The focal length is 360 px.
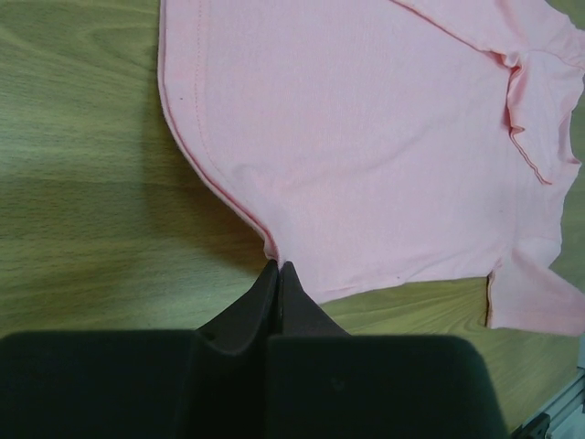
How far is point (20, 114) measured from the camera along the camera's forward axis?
0.146 metres

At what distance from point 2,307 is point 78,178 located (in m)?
0.062

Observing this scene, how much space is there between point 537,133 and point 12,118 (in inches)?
20.50

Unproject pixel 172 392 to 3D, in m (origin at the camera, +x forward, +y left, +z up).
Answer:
(0.031, 0.011, -0.015)

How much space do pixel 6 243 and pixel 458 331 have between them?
1.305 ft

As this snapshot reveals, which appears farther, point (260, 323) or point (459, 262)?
point (459, 262)

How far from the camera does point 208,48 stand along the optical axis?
188 millimetres

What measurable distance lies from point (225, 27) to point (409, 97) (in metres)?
0.162

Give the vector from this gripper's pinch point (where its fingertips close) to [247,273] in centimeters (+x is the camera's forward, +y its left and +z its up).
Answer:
(6.9, 2.3, -1.4)

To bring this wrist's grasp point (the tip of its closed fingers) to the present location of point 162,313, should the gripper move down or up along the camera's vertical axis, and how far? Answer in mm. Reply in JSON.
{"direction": "down", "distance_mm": 31}

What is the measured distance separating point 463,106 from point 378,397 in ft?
1.206

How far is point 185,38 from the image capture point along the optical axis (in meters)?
0.180

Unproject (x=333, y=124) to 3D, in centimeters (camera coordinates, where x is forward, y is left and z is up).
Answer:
(24.3, -2.6, 6.8)

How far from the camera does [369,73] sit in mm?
260

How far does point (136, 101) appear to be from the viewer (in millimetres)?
173

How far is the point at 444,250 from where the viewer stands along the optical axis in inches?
13.39

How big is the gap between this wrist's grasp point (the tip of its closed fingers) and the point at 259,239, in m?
0.075

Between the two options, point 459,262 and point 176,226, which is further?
point 459,262

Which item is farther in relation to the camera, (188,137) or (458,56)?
(458,56)

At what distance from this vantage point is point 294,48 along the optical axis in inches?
8.65

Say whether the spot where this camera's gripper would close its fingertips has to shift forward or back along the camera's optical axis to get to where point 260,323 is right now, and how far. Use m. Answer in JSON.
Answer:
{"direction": "back", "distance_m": 0.065}

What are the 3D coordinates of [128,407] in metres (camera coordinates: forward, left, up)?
(0.030, 0.014, -0.015)

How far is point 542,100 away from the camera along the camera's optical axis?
43.9 centimetres

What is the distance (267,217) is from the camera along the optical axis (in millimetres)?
216

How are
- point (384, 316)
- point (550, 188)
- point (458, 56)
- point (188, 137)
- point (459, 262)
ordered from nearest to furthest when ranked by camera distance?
point (188, 137) → point (384, 316) → point (458, 56) → point (459, 262) → point (550, 188)

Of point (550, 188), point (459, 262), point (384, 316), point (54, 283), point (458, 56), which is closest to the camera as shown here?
point (54, 283)

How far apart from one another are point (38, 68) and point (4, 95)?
18mm
